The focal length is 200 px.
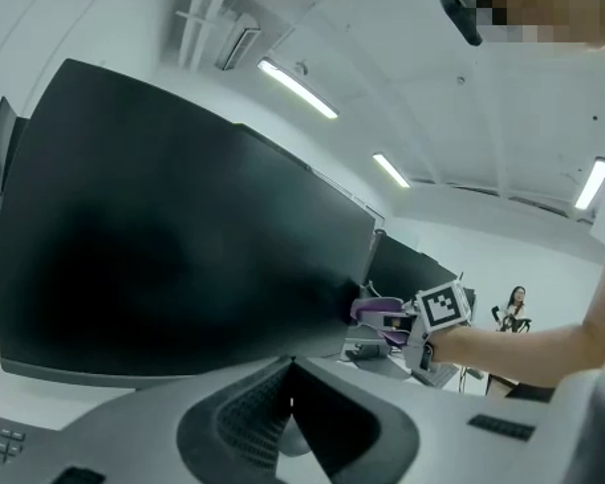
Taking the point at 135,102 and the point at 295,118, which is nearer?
the point at 135,102

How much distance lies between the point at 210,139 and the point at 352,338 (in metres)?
0.573

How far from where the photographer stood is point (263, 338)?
26.7cm

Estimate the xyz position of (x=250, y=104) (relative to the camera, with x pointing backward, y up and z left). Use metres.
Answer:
(-2.633, 2.068, 0.746)

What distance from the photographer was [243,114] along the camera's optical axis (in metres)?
2.615

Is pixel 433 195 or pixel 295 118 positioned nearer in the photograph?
pixel 295 118

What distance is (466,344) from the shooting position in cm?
24.9

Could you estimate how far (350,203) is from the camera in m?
0.378

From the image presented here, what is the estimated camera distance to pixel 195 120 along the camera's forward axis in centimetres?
18.7

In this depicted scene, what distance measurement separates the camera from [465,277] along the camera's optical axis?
3479mm

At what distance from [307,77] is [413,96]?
5.603 feet

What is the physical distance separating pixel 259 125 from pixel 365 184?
262.1 centimetres

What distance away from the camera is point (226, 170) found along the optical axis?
0.713 feet

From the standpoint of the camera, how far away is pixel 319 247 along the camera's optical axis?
32.9 cm

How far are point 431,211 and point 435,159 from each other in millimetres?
1233

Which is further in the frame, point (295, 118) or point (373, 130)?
point (373, 130)

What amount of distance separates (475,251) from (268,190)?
15.948ft

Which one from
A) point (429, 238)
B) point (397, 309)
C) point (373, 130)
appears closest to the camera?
point (397, 309)

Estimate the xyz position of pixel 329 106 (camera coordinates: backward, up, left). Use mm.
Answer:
(-2435, 1814, -376)

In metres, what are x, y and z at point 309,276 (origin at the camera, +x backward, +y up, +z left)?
(-0.321, -0.056, -0.012)

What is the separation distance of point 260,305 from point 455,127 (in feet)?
13.160

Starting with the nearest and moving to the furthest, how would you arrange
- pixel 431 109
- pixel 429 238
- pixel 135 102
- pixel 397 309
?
pixel 135 102
pixel 397 309
pixel 431 109
pixel 429 238

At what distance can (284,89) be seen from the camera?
288.1cm
